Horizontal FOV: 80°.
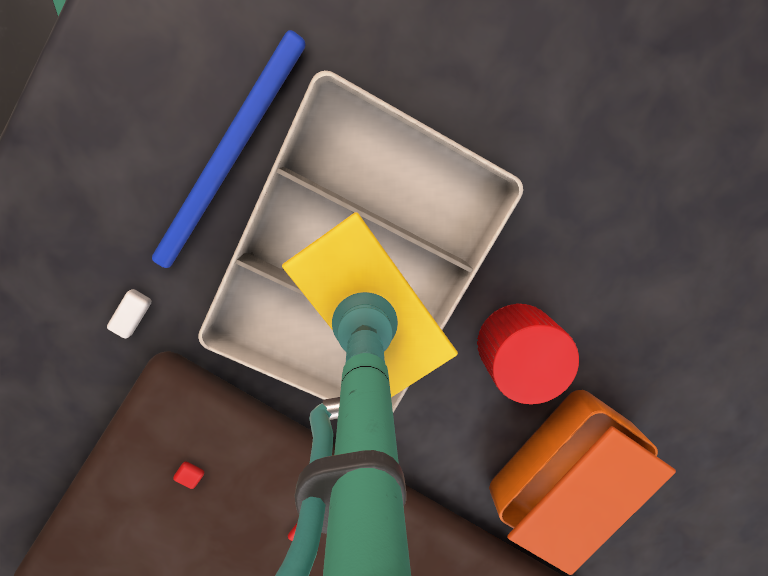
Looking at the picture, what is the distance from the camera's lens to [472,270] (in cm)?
31.3

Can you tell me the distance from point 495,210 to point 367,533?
10.45 inches

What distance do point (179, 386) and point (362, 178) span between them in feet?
0.642

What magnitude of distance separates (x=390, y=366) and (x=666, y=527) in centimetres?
35.9

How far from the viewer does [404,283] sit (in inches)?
8.85

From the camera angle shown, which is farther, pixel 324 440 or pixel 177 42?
pixel 177 42

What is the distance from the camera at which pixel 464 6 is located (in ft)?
0.956

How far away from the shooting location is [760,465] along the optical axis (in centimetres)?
40.4

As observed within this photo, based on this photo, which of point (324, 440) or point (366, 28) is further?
point (366, 28)

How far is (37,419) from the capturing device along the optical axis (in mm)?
360

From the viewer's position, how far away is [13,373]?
34.8 centimetres

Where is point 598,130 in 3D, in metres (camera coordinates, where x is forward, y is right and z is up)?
(0.317, 0.148, 0.108)

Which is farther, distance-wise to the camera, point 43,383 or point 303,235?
point 43,383

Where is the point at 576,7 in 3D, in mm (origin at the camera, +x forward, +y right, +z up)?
(294, 123, 179)

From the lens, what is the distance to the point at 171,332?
344 mm

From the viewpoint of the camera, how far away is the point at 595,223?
33.5 cm

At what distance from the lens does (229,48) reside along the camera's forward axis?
292mm

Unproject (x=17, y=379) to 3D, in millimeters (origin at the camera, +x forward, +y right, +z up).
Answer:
(349, -278, -69)

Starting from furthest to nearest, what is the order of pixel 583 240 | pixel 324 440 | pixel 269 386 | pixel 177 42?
pixel 269 386
pixel 583 240
pixel 177 42
pixel 324 440

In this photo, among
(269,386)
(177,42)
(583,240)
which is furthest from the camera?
(269,386)

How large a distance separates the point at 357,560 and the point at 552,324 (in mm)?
260

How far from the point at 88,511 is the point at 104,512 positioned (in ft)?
0.039

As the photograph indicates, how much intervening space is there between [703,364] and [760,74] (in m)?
0.215
